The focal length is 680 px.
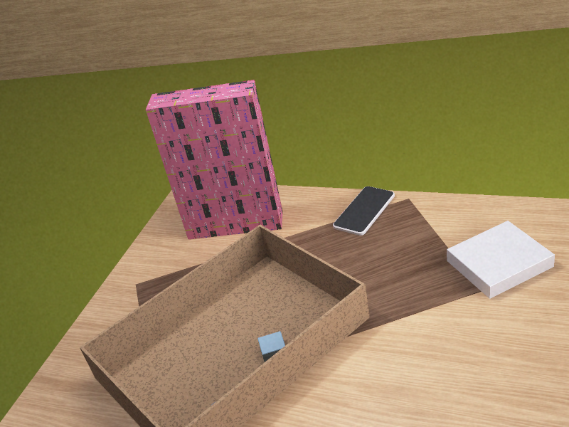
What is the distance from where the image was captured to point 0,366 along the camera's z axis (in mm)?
2335

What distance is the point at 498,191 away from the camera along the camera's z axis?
2.64m

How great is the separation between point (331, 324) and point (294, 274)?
0.20 m

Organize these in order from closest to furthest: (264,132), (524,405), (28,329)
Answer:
(524,405)
(264,132)
(28,329)

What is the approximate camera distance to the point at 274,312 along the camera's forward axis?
116.4cm

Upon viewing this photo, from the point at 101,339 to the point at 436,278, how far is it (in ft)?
1.85

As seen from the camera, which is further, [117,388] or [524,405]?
[117,388]

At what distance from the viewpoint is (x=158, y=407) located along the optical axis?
1.04m

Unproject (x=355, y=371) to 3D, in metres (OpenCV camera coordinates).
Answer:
(0.108, 0.241, 1.038)

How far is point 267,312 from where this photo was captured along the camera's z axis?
1.17m

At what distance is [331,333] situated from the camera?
1063mm

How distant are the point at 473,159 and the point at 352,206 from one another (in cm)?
162.9

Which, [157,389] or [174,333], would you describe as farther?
[174,333]

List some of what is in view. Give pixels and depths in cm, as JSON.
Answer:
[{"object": "phone", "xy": [363, 211], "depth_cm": 133.9}, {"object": "box", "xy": [500, 259], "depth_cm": 113.6}, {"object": "block", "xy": [271, 344], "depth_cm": 107.7}]

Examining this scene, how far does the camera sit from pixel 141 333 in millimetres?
1143

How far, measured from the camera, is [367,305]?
1.10 metres

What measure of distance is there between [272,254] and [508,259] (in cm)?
41.7

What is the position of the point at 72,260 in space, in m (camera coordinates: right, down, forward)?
(-0.851, 0.190, 2.747)
